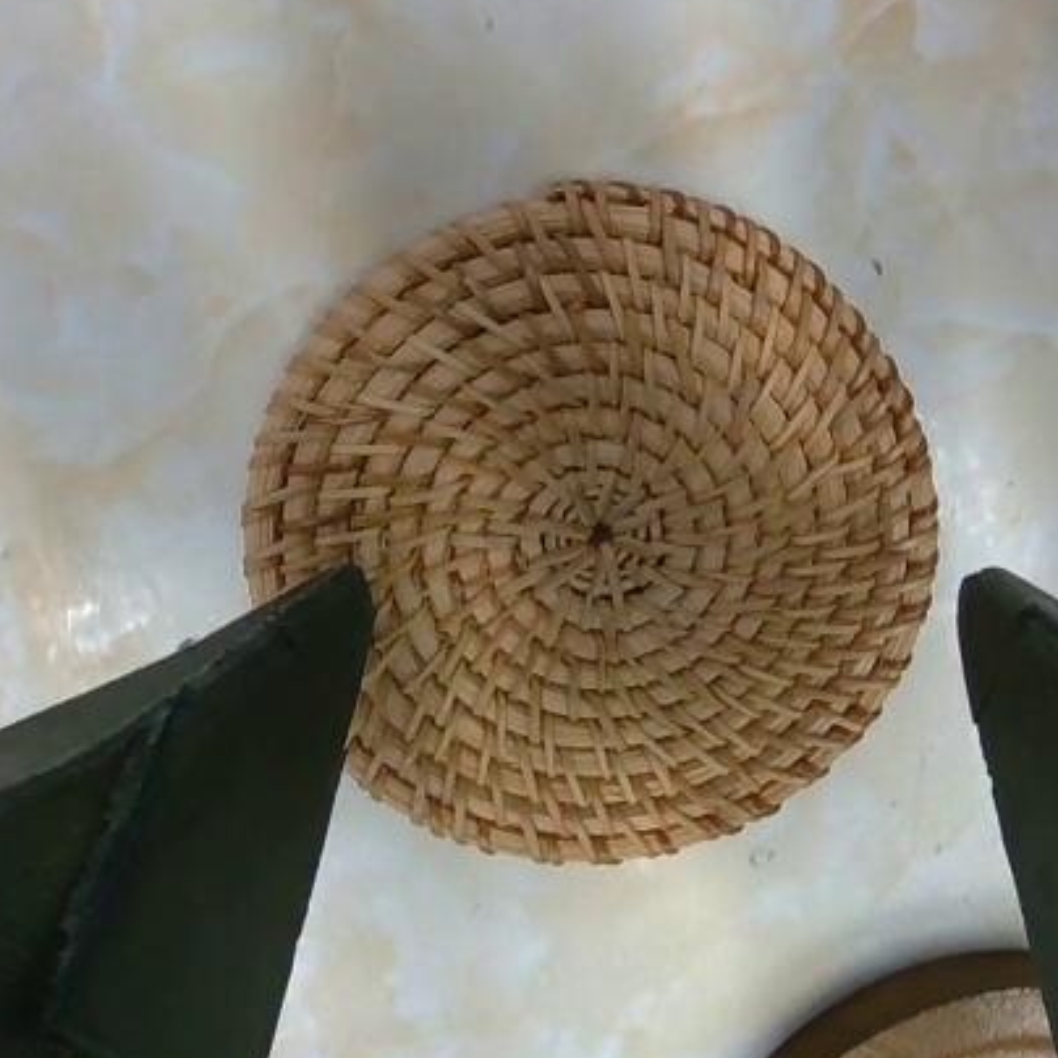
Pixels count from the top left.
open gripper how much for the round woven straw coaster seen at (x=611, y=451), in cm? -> 9.1
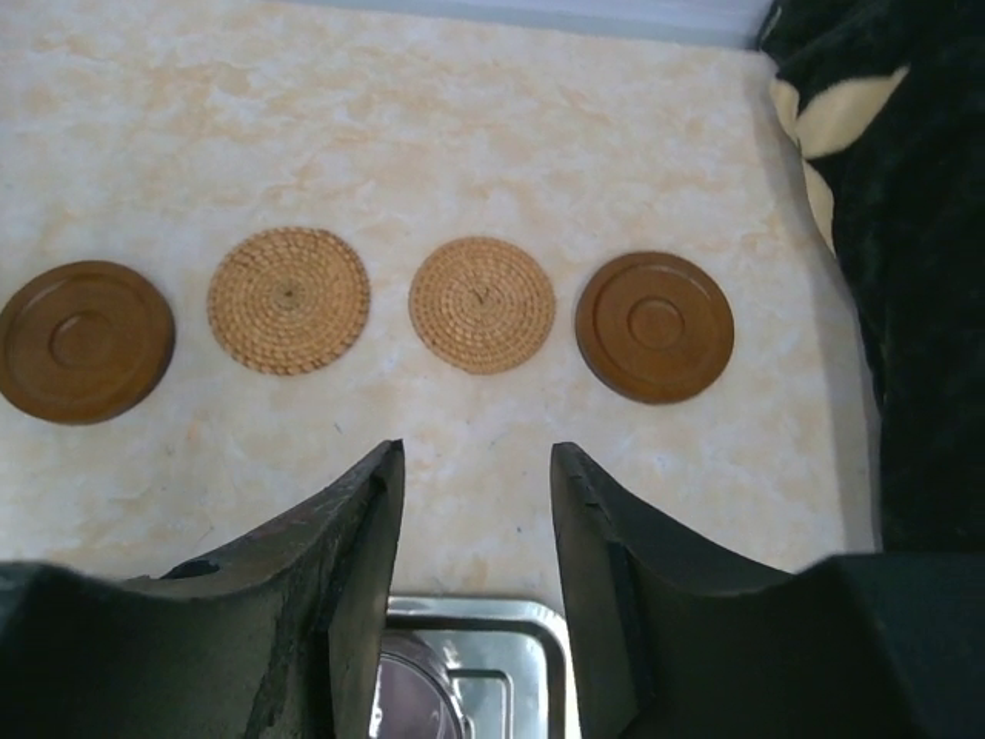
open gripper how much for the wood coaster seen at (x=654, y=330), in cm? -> 10.9
